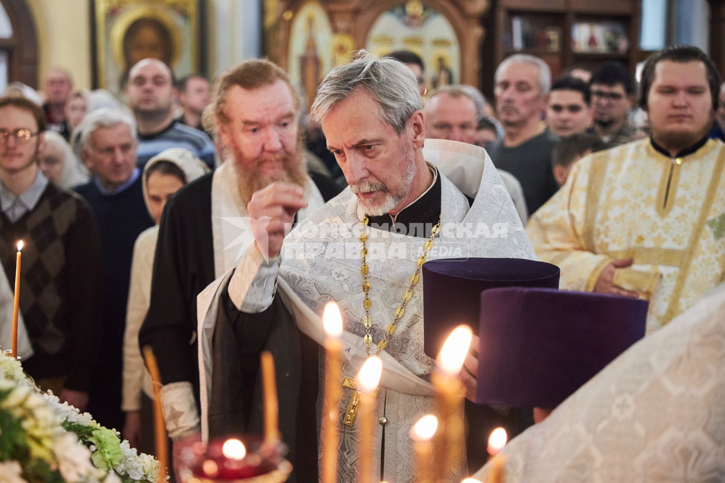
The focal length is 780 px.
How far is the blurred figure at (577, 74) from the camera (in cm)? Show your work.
Edges: (564, 72), (590, 81)
Physical span ≈ 20.9 cm
Apparent span = √((590 − 564)² + (81 − 72)²) = 28 px
Distance from the camera = focal length × physical span ÷ apparent span = 780 × 20.9 ÷ 28 = 582.2 cm
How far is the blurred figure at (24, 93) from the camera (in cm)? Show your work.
Edges: (0, 94), (42, 103)
Physical span ≈ 38.3 cm
Apparent span = √((42 − 0)² + (103 − 94)²) = 43 px
Distance from the camera = focal length × physical span ÷ apparent span = 780 × 38.3 ÷ 43 = 694.7 cm
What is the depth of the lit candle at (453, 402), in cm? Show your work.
Edges: (453, 329), (445, 480)
Physical span ≈ 22.3 cm
Apparent span = √((453 − 445)² + (480 − 329)²) = 151 px
Distance from the camera = focal length × physical span ÷ apparent span = 780 × 22.3 ÷ 151 = 115.2 cm
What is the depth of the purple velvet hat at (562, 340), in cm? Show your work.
Edges: (479, 335), (644, 335)
Physical span ≈ 25.6 cm
Apparent span = 644 − 479 = 165 px
Distance from the camera = focal length × physical span ÷ apparent span = 780 × 25.6 ÷ 165 = 121.0 cm
